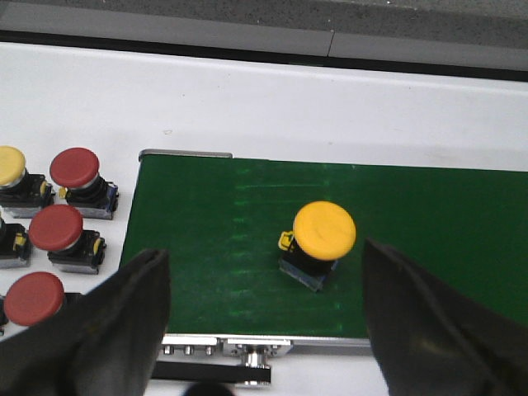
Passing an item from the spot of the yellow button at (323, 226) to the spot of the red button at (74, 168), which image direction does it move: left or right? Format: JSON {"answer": "left"}
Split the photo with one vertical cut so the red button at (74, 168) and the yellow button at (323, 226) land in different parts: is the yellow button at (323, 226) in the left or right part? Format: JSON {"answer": "right"}
